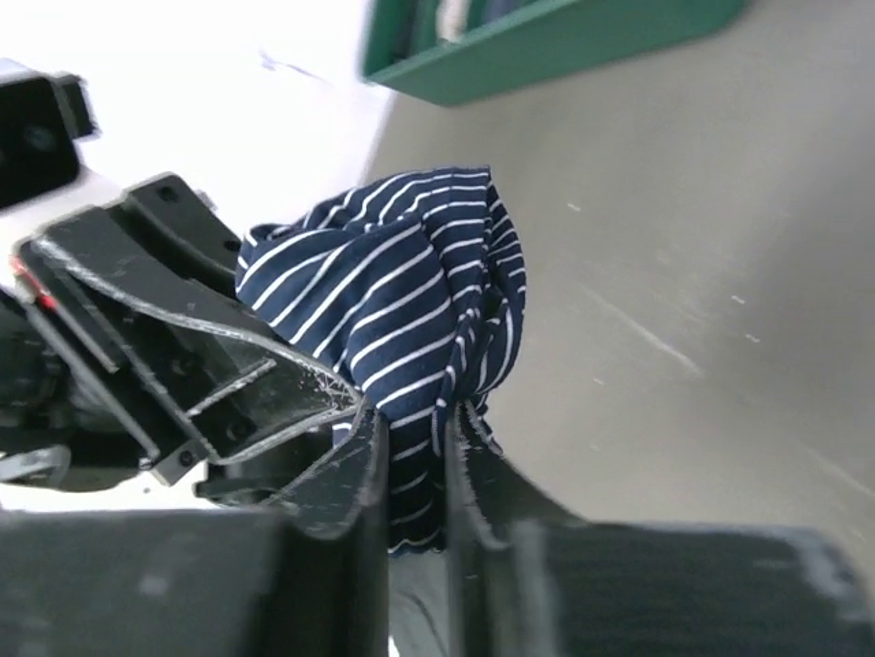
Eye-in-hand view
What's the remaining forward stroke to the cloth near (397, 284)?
11 millimeters.
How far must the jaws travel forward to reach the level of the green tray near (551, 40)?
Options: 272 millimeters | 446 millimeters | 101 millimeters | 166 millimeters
272 millimeters
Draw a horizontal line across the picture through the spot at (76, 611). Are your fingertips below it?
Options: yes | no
no
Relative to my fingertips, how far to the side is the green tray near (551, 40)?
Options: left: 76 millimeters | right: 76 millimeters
right: 76 millimeters
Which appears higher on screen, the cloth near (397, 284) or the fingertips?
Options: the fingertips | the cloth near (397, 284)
the cloth near (397, 284)
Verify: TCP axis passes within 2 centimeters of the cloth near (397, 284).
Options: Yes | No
No
